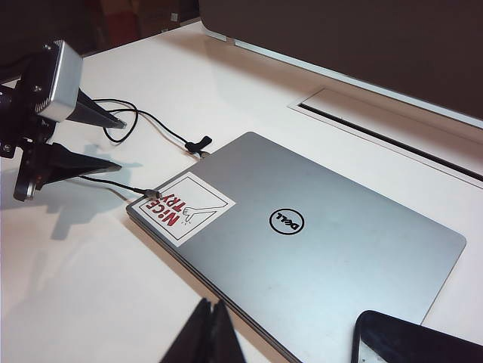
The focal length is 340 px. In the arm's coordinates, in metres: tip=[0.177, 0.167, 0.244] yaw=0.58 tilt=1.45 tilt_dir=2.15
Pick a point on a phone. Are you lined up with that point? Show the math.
Phone: pixel (415, 341)
Spot straight below the gripper: below the picture
Gap right in the picture ≈ 0.152 m
Gap up in the picture ≈ 0.092 m
Picture right, in the arm's axes = (cos(yaw), sin(yaw)) = (cos(0.58), sin(0.58)) = (0.836, 0.548)
Picture up, in the arm's axes = (-sin(yaw), cos(yaw)) = (-0.548, 0.836)
Move = gap right × picture right + gap up × picture up = 0.152 × (0.836, 0.548) + 0.092 × (-0.548, 0.836) = (0.077, 0.160) m
New position = tip + move = (0.177, 0.167) + (0.077, 0.160) = (0.254, 0.327) m
Length of the move = √(0.077² + 0.160²) = 0.178 m
Lined up (within 0.02 m)? 0.178 ≥ 0.02, so no
